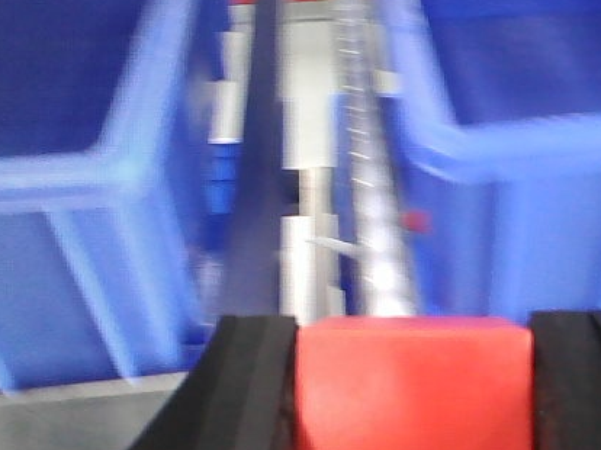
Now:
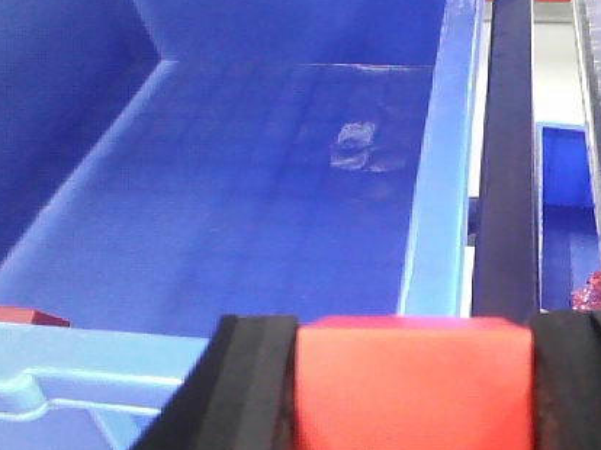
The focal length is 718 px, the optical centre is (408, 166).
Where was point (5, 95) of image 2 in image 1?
out of view
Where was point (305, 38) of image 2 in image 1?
[80, 15]
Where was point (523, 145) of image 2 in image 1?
[272, 83]
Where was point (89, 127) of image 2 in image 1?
out of view
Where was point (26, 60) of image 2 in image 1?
out of view
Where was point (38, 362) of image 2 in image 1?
out of view
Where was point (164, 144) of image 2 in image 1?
out of view
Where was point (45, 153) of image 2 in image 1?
out of view
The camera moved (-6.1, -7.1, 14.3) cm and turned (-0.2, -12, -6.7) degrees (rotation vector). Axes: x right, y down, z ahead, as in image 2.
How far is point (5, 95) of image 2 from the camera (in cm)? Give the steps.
Match in image 1: out of view, so can't triangulate
Depth: about 50.9 cm
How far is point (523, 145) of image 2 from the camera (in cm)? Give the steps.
Match in image 1: (272, 83)
Lens distortion: small
With the camera's turn undone = (272, 83) rotated by (0.2, 12, 6.7) degrees = (434, 75)
Shift in x = 434 - 523 = -89 px
Pixels from centre = 434 - 408 = 26 px
Depth = (focal length * move right - pixels from centre * move ahead) / shift = (718 * (-6.1) - 26 * 14.3) / (-89) = (-4379.8 - 371.8) / (-89) = -4751.6 / (-89) = 53.4 cm
